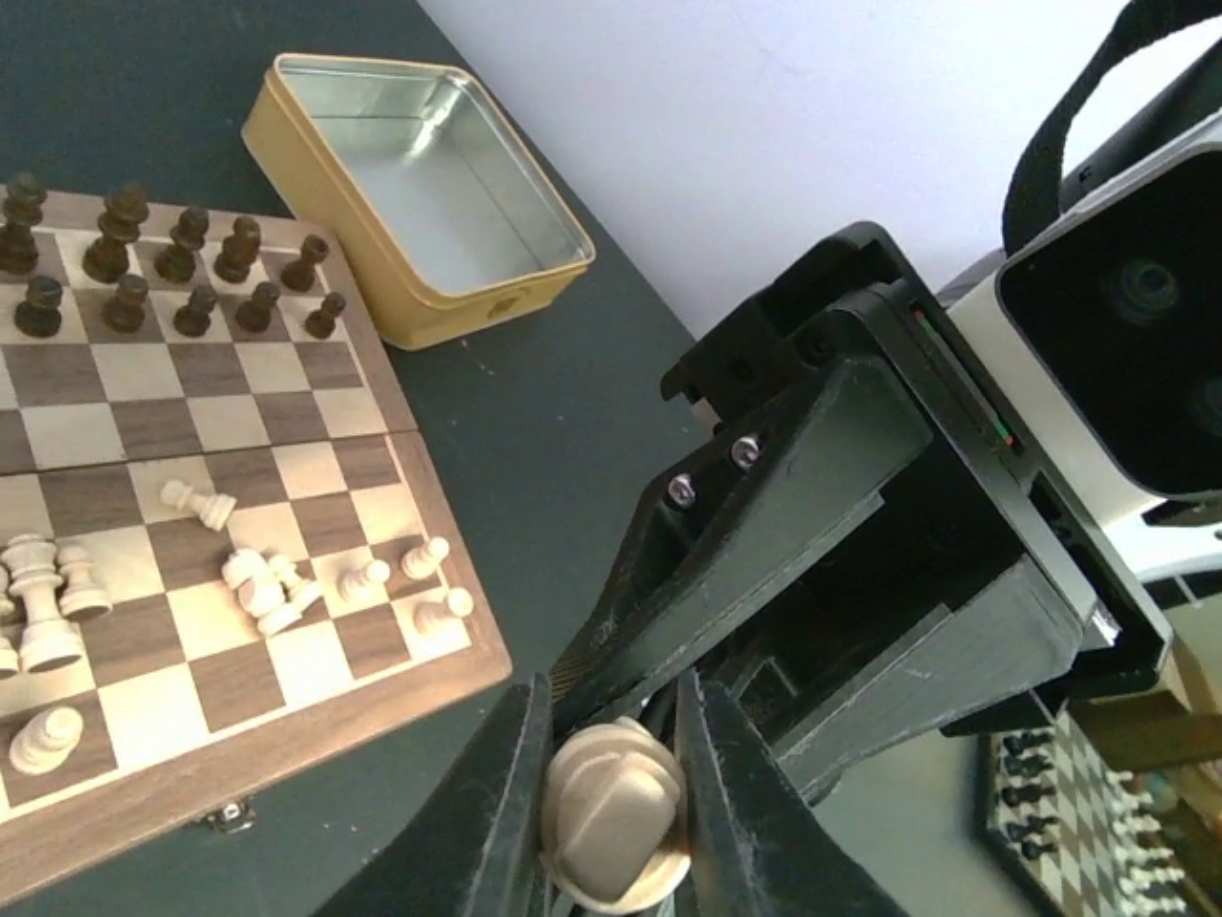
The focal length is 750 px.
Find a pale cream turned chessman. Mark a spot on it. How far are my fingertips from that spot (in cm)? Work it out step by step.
Where the fingertips would meet: pixel (618, 722), depth ≈ 9.6 cm
Pale cream turned chessman: pixel (52, 644), depth ≈ 25.2 cm
Forward = object depth − fingertip depth = 25.2 − 9.6 = 15.6 cm
Right of the fingertips ≈ -19.1 cm
Down from the fingertips ≈ 2.8 cm
Straight-line distance = √(forward² + right² + down²) = √(15.6² + (-19.1)² + 2.8²) = 24.8 cm
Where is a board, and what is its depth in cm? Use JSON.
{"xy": [287, 421], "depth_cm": 36.6}
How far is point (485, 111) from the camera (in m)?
0.578
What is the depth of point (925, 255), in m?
0.647
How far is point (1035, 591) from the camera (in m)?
0.121
